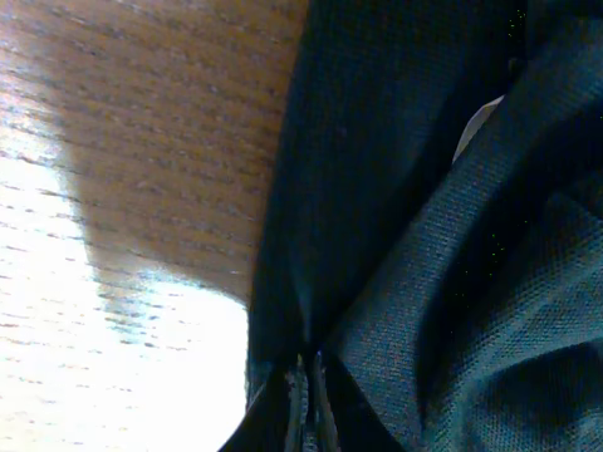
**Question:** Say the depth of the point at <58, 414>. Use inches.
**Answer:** From where the picture was taken, the point at <58, 414> is about 4 in away.

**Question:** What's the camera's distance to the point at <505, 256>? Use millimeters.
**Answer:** The estimated depth of the point at <505, 256> from the camera is 97 mm.

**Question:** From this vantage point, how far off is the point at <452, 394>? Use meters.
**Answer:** The distance between the lens and the point at <452, 394> is 0.10 m.

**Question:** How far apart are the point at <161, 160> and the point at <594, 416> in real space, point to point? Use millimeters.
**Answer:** A string stretched from the point at <161, 160> to the point at <594, 416> would measure 140 mm.

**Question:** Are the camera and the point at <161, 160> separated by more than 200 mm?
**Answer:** No.

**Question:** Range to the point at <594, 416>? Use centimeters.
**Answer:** Relative to the camera, the point at <594, 416> sits at a depth of 12 cm.

